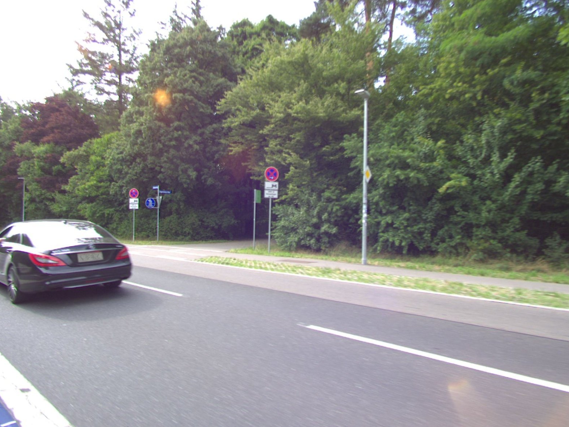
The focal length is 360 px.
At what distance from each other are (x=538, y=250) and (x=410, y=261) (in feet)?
14.6

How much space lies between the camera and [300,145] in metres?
16.9

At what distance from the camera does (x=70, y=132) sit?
32.8 meters

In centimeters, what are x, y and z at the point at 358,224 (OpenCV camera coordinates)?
(316, 46, 1576)

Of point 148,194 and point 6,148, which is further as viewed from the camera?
point 6,148

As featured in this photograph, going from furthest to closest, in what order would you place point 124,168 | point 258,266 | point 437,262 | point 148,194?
point 148,194 > point 124,168 > point 437,262 > point 258,266

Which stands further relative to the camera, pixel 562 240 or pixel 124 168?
pixel 124 168

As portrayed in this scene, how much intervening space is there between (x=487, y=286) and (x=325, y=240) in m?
7.51

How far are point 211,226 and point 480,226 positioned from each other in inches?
689

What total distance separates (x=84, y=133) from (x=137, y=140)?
13.1m

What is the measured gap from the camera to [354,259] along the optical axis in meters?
14.0

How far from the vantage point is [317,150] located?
61.3 ft

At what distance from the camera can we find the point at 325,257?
14755 millimetres

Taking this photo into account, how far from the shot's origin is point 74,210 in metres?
31.3

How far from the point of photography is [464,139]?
1396 cm

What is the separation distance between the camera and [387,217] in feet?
45.0

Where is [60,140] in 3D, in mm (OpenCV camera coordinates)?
(-20883, -6584, 32704)

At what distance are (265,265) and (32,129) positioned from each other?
3886cm

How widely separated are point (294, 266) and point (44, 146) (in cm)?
3902

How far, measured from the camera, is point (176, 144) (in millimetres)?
22962

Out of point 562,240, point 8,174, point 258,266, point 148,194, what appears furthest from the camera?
point 8,174

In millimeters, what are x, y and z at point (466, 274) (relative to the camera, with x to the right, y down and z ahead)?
(4967, 1611, 10185)

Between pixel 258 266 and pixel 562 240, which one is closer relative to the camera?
pixel 258 266
